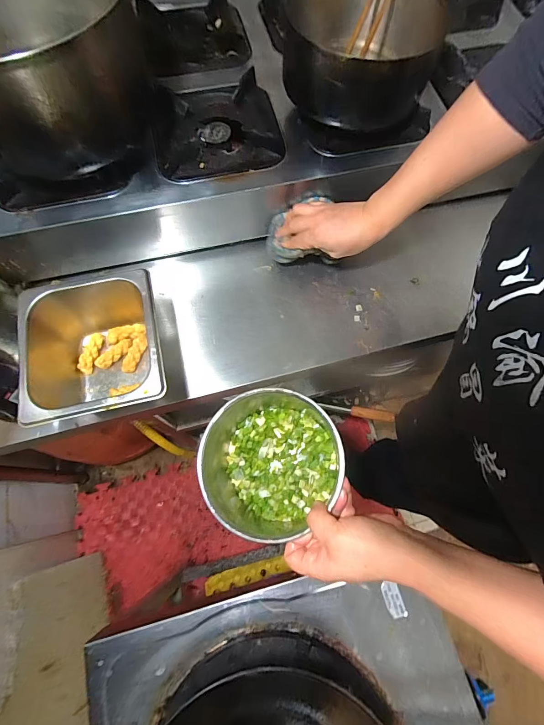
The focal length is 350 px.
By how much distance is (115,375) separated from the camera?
50.7 cm

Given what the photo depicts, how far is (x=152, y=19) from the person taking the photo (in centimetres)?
59.3

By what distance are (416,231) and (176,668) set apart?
2.505 feet

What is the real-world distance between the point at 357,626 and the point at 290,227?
0.59 meters

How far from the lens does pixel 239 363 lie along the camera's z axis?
51.5cm

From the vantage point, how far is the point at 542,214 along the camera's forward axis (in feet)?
0.67

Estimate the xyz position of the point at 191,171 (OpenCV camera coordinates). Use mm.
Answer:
(-112, -267, 487)

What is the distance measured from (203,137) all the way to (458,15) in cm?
51.7

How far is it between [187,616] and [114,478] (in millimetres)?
788

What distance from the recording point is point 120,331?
0.51 metres

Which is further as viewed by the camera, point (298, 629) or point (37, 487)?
point (37, 487)

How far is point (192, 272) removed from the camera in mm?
586

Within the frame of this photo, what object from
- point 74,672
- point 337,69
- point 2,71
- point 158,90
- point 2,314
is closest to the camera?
point 2,71

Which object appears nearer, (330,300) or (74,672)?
(330,300)

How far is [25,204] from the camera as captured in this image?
0.47 meters

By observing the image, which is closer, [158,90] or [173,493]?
[158,90]

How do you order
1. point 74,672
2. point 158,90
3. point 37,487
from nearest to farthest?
point 158,90 → point 74,672 → point 37,487

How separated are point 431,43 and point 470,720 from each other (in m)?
0.96

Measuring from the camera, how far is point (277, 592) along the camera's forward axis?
1.743 feet

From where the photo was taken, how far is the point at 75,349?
50.4 centimetres

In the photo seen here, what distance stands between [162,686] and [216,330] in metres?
0.51

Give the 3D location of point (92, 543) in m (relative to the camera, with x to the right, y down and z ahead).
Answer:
(-0.577, 0.585, 1.125)

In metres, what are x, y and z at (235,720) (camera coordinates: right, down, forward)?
(-0.046, 0.454, 0.442)
